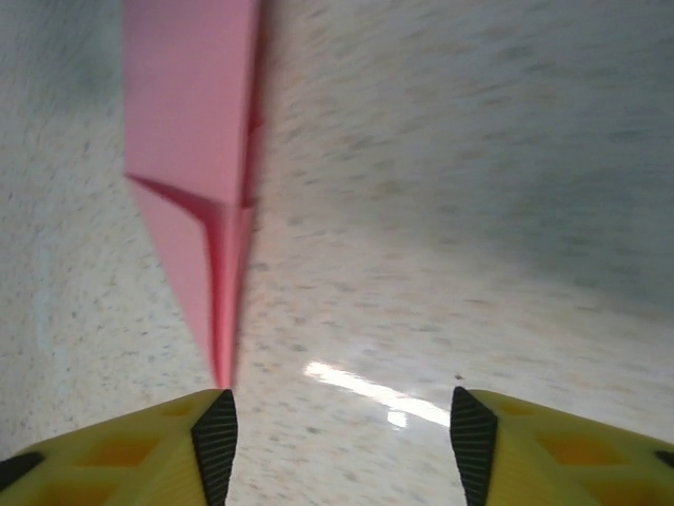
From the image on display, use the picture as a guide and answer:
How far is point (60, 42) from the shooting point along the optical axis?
0.764ft

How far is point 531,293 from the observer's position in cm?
13.2

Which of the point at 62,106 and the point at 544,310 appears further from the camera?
the point at 62,106

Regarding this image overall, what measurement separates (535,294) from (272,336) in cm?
10.9

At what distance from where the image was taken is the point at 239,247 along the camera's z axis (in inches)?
7.19

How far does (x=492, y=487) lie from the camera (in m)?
0.076

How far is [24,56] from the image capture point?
251 millimetres

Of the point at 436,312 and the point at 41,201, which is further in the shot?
the point at 41,201

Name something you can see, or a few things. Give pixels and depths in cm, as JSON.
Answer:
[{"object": "paper plane", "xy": [205, 158], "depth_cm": 19.0}]

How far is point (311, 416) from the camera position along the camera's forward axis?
17.9 centimetres

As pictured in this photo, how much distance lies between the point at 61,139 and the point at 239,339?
168mm

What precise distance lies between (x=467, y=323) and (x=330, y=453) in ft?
0.279

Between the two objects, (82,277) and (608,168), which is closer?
(608,168)

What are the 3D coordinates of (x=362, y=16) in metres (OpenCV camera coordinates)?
(0.009, -0.087, 0.147)

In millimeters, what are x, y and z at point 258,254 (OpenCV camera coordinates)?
(-35, -1, 182)

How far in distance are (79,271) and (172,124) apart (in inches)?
4.64

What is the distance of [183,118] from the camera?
0.194 m

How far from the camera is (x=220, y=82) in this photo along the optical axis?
0.596 feet
